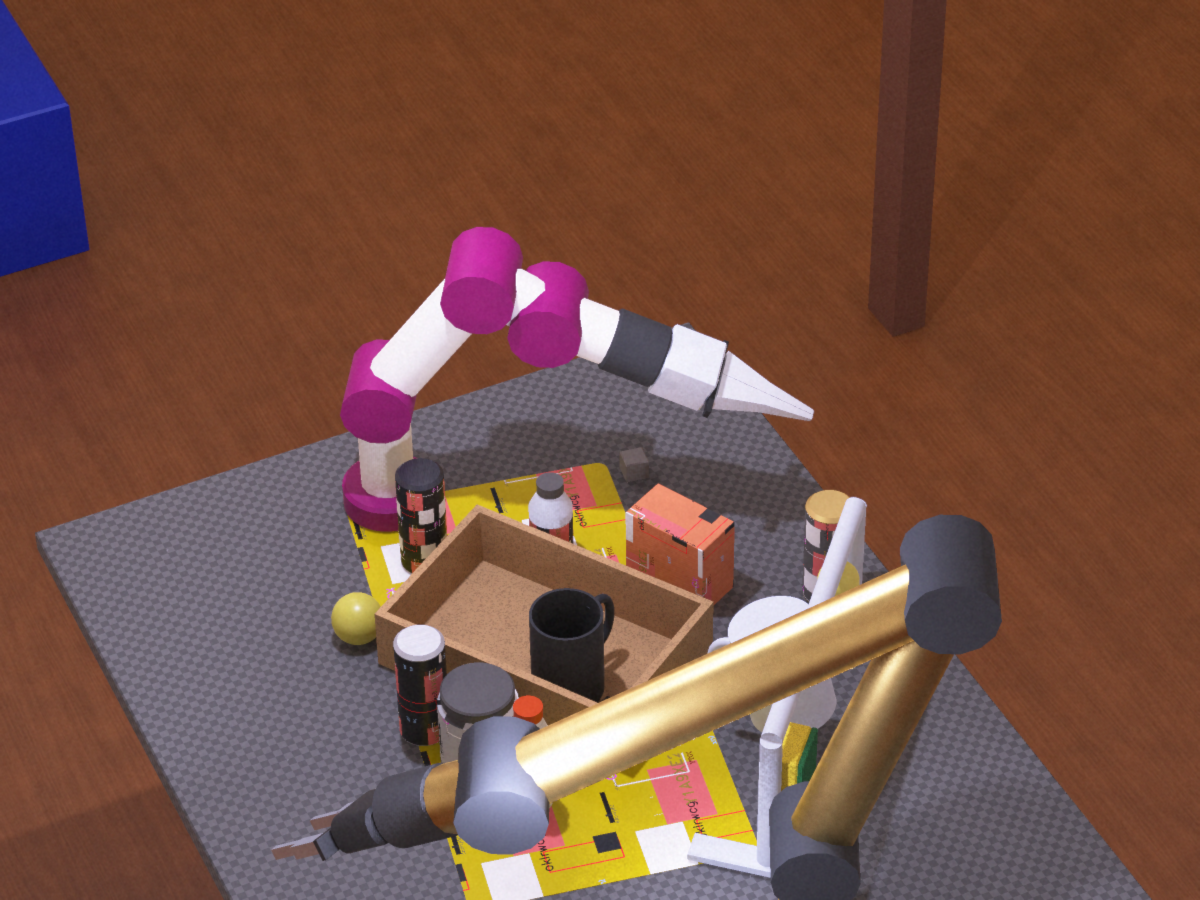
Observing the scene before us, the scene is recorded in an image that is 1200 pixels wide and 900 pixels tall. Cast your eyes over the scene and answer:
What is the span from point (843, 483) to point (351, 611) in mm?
1366

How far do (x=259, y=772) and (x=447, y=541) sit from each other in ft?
1.108

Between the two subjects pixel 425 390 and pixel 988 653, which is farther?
pixel 425 390

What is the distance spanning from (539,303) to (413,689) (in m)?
0.434

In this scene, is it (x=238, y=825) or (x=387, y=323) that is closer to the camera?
(x=238, y=825)

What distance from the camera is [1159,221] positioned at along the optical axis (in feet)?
17.391

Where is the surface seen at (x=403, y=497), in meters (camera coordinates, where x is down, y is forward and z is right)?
(0.052, 3.682, -0.213)

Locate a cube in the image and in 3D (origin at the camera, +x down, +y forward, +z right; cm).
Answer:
(634, 464), at (1.6, 385.3, 3.9)

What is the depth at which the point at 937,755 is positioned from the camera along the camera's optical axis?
11.634 feet

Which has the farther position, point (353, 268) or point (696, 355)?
point (353, 268)

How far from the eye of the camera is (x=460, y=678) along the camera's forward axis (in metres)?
3.485

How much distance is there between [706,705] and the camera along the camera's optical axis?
3.004m

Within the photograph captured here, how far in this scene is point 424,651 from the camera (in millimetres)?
3479

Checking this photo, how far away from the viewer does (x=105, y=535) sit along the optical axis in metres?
3.813

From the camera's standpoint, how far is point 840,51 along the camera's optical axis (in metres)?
5.654

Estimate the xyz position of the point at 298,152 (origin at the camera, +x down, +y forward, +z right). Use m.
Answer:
(-0.479, 5.462, -0.485)

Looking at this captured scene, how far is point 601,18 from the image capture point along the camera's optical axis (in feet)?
18.814

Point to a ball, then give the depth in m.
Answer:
(355, 618), 3.640 m

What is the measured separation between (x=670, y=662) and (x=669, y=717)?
55.8 centimetres
